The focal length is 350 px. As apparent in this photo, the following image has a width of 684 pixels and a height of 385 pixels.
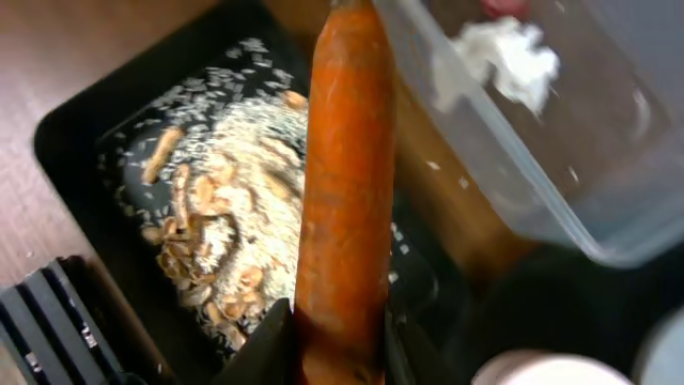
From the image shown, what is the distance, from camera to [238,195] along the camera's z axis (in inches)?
9.91

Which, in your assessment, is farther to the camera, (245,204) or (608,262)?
(245,204)

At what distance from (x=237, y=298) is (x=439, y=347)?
0.147 m

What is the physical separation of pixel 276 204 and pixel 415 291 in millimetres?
122

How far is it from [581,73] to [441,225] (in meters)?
0.170

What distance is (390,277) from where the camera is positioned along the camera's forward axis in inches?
10.31

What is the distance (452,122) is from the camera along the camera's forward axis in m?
0.274

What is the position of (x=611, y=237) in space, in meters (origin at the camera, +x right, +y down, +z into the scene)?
(0.142, 0.024, 0.181)

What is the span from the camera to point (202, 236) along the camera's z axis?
0.245m

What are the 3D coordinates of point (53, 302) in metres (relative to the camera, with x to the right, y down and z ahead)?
(-0.205, 0.077, 0.244)

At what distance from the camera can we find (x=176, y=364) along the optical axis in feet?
0.762

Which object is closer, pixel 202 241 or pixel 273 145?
pixel 202 241

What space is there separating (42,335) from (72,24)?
0.791 feet

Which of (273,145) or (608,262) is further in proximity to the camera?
(273,145)

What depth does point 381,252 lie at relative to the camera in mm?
84

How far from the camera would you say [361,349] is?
3.17 inches

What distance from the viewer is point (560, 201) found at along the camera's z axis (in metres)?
0.171

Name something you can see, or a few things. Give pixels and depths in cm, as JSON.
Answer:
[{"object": "orange carrot", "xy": [347, 160], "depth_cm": 8.1}, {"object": "small black tray", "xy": [74, 150], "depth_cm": 26.1}]
